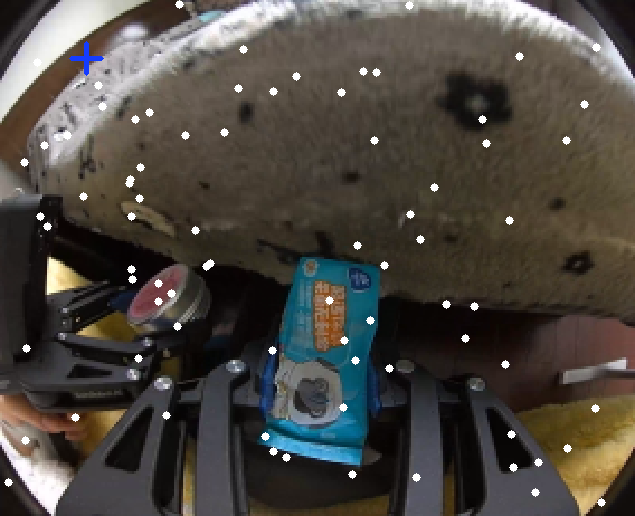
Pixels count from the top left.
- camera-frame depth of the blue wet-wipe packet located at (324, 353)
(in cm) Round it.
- about 9 centimeters
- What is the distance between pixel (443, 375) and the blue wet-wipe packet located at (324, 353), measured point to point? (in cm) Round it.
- about 45 centimeters
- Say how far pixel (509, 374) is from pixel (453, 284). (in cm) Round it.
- about 43 centimeters
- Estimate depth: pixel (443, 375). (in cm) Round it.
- about 40 centimeters
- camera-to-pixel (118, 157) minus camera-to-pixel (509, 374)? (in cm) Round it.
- about -21 centimeters
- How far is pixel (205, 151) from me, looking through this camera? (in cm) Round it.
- about 12 centimeters
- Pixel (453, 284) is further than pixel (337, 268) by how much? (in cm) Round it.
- about 4 centimeters
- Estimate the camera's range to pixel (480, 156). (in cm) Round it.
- about 8 centimeters
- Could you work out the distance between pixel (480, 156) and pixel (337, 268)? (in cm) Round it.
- about 8 centimeters
